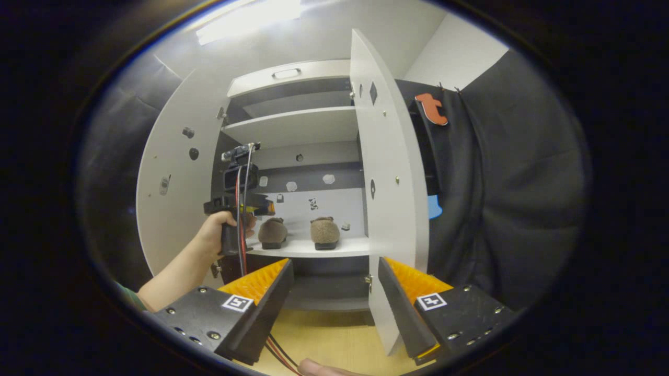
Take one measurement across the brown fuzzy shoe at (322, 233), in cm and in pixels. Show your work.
Actual size: about 7.5 cm
Edge pixels: (310, 234), (339, 232)
Size in pixels = sqrt((339 - 310)^2 + (234 - 232)^2) = 29 px
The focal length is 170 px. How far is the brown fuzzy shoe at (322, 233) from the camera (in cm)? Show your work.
Distance from the camera = focal length * actual size / size in pixels = 170 * 7.5 / 29 = 44.0 cm
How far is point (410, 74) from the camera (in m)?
1.437
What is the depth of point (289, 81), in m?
0.468
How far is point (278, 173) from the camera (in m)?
0.719
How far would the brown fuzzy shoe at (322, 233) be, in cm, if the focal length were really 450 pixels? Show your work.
Distance from the camera = focal length * actual size / size in pixels = 450 * 7.5 / 29 = 116.4 cm
